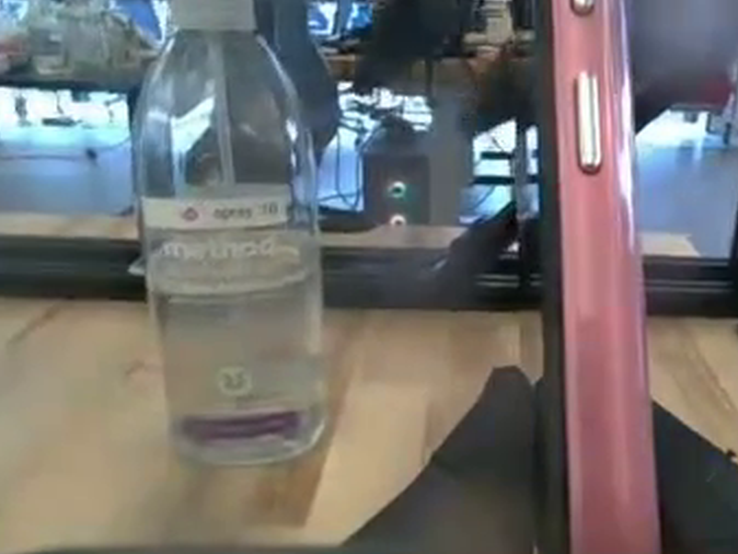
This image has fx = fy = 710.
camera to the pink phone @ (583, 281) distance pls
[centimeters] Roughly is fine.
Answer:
Looks like 7 cm.
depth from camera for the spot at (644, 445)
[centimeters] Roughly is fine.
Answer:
Roughly 6 cm from the viewpoint.
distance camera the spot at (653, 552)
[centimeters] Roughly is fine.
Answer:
Roughly 6 cm.
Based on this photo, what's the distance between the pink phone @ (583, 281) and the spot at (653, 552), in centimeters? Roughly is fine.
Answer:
Around 3 cm, point to point.
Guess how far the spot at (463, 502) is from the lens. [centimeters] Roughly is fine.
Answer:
About 6 cm.
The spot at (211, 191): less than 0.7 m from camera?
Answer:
yes
